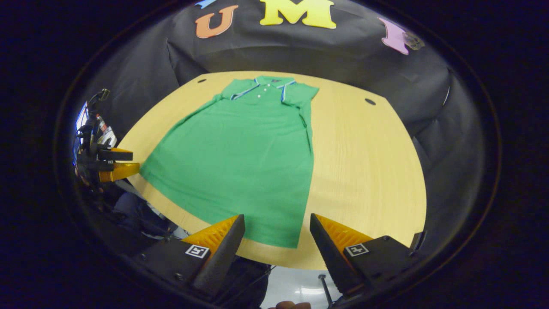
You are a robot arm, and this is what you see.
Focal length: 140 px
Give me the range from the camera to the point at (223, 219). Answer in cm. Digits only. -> 18.8
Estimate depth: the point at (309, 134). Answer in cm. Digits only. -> 29.9
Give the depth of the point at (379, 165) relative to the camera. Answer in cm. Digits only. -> 24.8
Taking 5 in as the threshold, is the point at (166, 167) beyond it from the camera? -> yes
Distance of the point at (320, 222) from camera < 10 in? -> yes
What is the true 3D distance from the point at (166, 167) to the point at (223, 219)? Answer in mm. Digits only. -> 195
